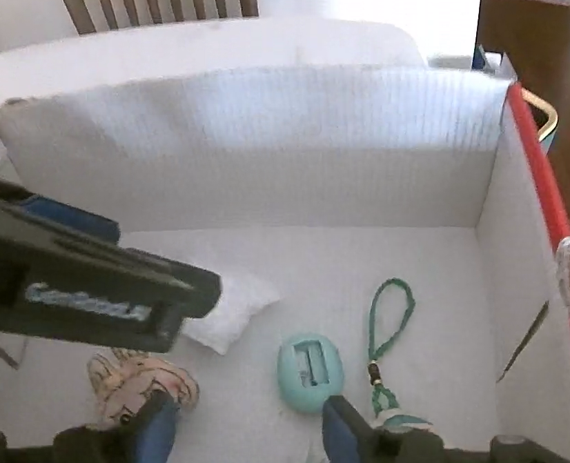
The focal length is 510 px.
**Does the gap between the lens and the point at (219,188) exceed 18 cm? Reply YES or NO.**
YES

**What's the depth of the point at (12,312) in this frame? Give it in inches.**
Around 4 in

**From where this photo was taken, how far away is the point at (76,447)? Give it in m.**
Around 0.08 m

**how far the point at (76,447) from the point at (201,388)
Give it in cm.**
Around 17 cm

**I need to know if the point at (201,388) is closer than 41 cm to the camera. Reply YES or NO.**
YES

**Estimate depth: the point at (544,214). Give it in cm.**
Around 17 cm

